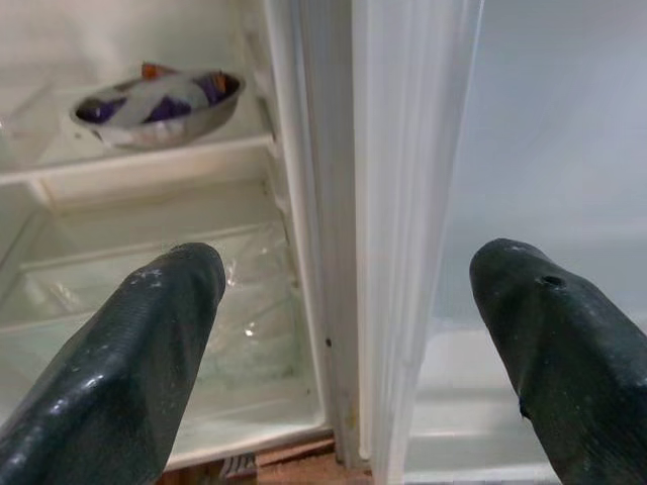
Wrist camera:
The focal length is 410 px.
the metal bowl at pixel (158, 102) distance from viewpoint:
37.4 cm
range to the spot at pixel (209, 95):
39.4 cm
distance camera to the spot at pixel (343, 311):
37.7 cm
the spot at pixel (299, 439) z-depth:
60.1 cm
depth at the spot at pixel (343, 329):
39.4 cm
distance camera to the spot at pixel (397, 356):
28.1 cm
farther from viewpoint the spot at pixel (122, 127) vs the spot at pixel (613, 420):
The spot at pixel (122, 127)
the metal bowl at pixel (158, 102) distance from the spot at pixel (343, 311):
25.5 cm
